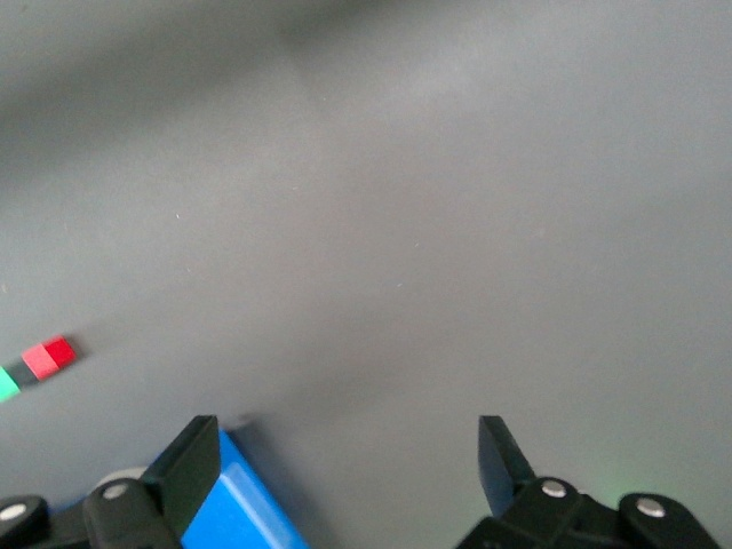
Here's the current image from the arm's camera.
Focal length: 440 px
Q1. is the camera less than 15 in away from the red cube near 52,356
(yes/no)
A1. no

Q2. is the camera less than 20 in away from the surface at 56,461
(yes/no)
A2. no

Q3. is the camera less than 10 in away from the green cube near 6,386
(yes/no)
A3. no

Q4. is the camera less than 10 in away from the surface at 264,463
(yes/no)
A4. no

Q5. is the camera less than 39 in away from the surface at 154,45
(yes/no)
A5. yes

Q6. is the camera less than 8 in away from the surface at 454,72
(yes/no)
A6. no

